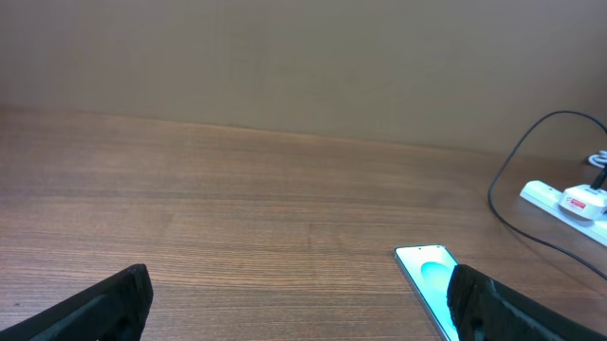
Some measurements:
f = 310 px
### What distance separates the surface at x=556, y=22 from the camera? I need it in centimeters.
In this image, the depth of the surface at x=556, y=22 is roughly 55.9 cm.

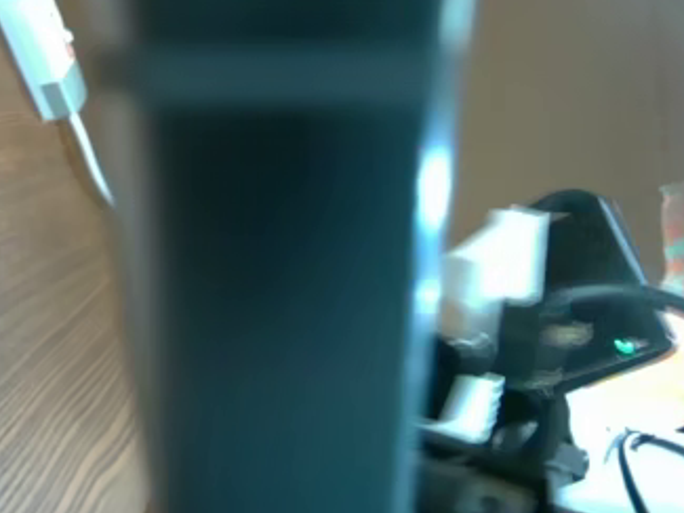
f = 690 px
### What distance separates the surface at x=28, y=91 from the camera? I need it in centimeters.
In this image, the depth of the surface at x=28, y=91 is roughly 48.2 cm.

